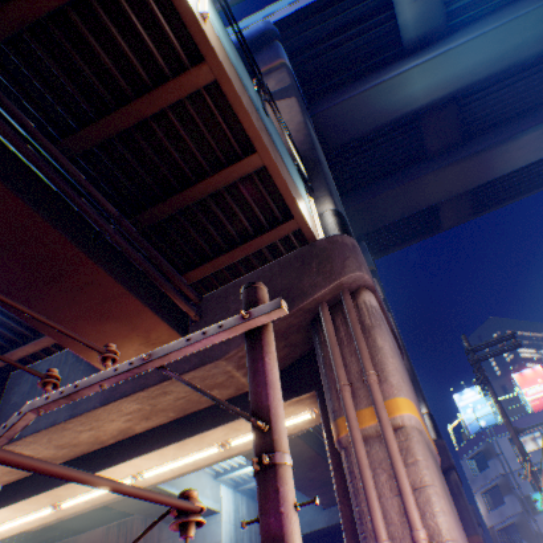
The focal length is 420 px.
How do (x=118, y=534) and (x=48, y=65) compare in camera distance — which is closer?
(x=48, y=65)

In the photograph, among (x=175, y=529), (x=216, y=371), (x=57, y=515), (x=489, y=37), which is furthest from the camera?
(x=489, y=37)

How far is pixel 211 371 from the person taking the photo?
9.23m

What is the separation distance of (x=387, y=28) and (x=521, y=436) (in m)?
32.8

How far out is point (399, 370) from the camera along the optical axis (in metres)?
7.79

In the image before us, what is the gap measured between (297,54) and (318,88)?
1.97m

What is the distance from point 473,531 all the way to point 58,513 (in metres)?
15.4

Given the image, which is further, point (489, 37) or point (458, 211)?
point (458, 211)

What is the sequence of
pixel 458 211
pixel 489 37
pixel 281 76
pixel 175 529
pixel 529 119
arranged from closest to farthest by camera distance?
pixel 175 529, pixel 281 76, pixel 489 37, pixel 529 119, pixel 458 211

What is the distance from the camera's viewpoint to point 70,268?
8.09 metres

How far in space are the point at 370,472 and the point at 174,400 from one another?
16.8 feet

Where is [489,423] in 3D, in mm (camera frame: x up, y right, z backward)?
(-14037, 20151, -35694)

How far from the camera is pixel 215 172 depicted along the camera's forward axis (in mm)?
8938

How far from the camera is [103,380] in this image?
126 inches

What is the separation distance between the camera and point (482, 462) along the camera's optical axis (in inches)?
1346

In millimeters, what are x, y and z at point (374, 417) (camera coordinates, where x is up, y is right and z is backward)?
(-2593, 1830, -7091)

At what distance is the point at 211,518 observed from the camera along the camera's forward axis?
17.6 m

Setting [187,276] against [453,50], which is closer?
[187,276]

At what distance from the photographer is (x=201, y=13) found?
6.97 meters

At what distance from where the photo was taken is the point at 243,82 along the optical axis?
28.7ft

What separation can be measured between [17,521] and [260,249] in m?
9.58

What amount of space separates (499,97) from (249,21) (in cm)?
1521

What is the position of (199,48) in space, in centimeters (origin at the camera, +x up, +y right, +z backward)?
(348, -106, -724)
